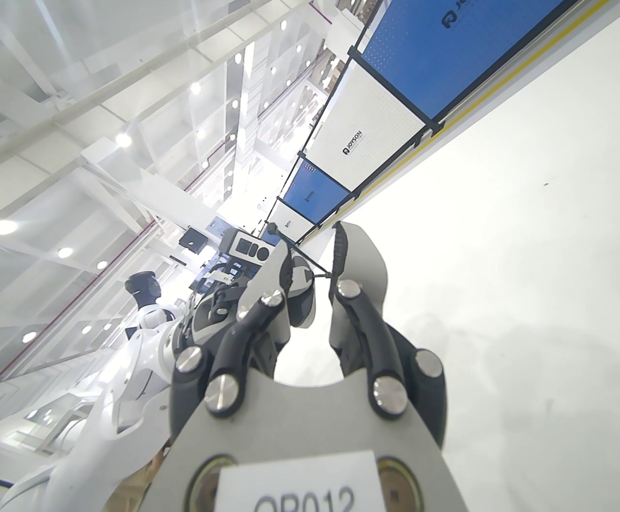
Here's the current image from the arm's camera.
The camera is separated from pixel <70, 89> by 12.3 ft.
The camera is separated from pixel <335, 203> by 11.6 ft.
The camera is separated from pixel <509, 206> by 0.7 ft.
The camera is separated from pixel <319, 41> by 22.6 ft.
